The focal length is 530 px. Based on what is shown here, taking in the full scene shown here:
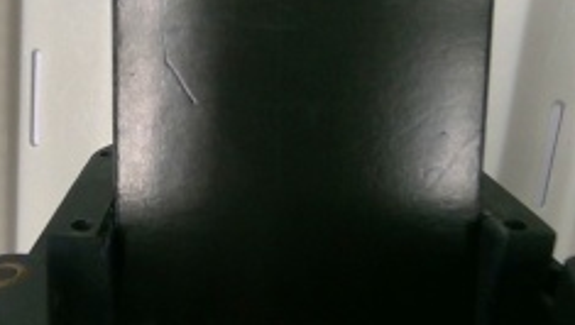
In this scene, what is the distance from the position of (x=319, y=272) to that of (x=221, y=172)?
0.067 ft

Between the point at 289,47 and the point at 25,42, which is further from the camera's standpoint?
the point at 25,42

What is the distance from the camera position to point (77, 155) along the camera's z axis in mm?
184

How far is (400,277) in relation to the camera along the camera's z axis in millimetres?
79

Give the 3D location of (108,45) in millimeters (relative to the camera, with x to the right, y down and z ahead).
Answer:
(-62, -41, 176)

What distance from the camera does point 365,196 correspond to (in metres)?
0.077

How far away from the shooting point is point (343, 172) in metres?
0.076

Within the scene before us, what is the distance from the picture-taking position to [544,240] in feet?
0.254

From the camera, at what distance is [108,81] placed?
17.9 centimetres

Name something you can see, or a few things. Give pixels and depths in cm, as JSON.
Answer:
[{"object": "black box", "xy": [309, 76], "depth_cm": 7.4}, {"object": "tray", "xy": [64, 40], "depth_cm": 17.6}]

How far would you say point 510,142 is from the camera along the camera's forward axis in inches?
7.14

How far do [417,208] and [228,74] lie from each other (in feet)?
0.107

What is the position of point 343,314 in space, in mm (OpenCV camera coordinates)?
(8, 22, 80)

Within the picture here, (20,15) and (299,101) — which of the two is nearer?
(299,101)

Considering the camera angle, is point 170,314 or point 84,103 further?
point 84,103

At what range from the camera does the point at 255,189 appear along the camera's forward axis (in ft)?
0.248

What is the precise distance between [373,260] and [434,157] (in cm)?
1.7
